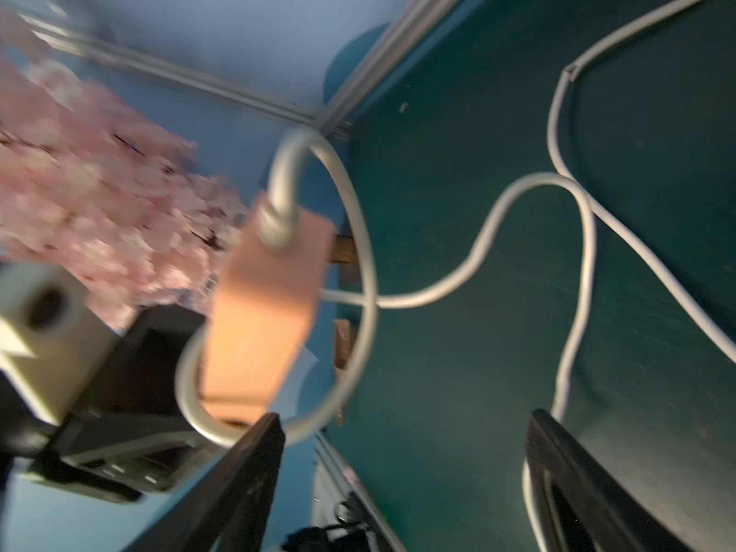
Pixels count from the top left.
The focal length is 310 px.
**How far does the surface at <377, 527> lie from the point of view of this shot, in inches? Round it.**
21 inches

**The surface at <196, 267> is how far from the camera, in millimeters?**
550 millimeters

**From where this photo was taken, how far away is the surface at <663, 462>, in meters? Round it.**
0.20 meters

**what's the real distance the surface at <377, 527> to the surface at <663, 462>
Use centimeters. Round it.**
47 centimeters

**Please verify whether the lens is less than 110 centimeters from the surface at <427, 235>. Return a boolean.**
true

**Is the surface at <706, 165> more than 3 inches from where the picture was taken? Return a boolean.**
true

